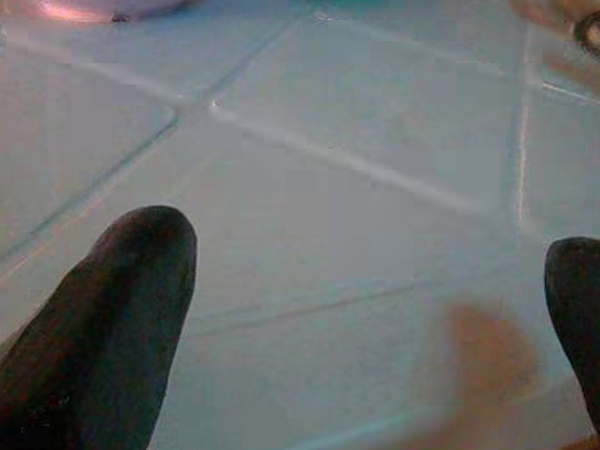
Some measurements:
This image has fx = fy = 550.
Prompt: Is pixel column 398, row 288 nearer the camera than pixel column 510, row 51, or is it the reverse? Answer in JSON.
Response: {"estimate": "pixel column 398, row 288"}

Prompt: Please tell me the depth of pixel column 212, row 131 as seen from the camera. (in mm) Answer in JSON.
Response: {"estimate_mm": 169}

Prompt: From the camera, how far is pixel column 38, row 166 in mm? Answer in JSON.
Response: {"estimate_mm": 149}

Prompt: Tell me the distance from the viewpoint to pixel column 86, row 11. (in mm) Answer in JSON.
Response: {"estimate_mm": 223}

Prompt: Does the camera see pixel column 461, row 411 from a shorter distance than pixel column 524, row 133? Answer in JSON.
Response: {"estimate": true}

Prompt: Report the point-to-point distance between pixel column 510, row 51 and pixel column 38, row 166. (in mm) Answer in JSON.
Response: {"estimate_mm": 203}

